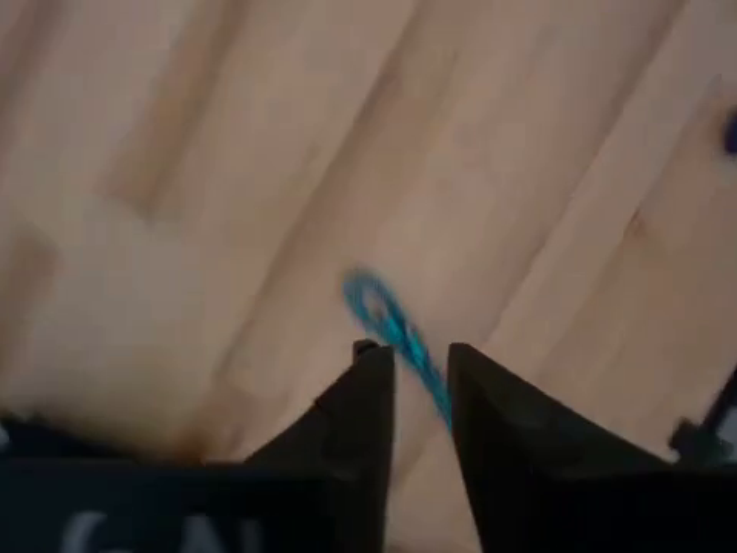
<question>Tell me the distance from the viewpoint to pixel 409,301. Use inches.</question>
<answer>11.7 in.</answer>
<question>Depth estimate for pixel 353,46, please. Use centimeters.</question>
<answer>26.0 cm.</answer>
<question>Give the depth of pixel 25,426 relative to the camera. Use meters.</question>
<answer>0.254 m.</answer>
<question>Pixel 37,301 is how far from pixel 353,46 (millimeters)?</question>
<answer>205 mm.</answer>
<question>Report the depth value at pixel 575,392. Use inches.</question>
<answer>13.5 in.</answer>
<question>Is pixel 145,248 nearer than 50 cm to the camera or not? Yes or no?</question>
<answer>Yes.</answer>
